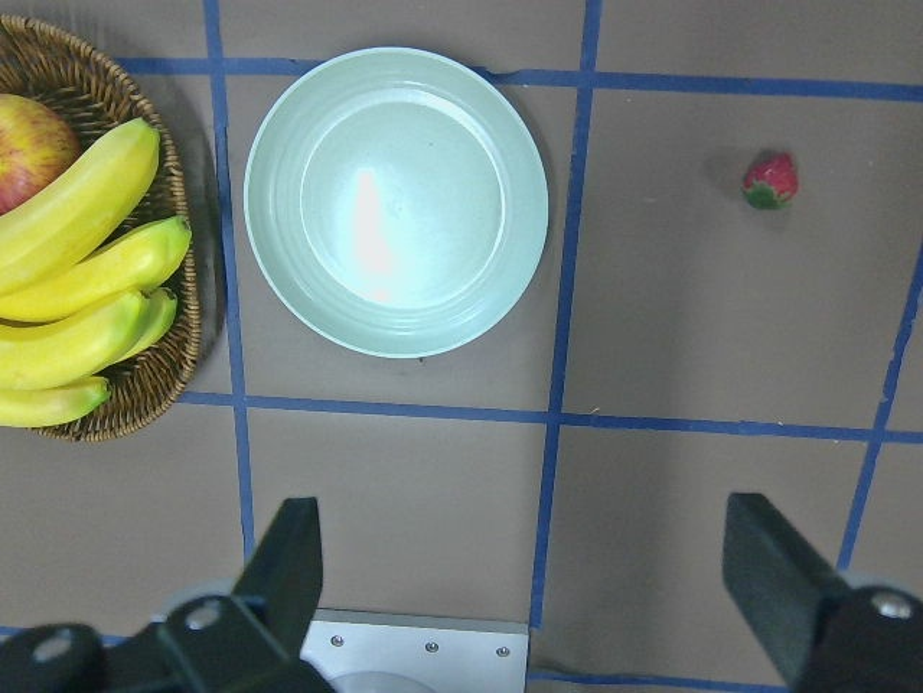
To drop the strawberry seen at (x=770, y=184) out of the shot soonest, which way should the camera pan, left or right?
(a) right
(b) left
b
In a 1x2 grid whose cells are indexed by decreasing x, which cell contains the strawberry seen at (x=770, y=184), column 1 or column 0?
(a) column 1
(b) column 0
b
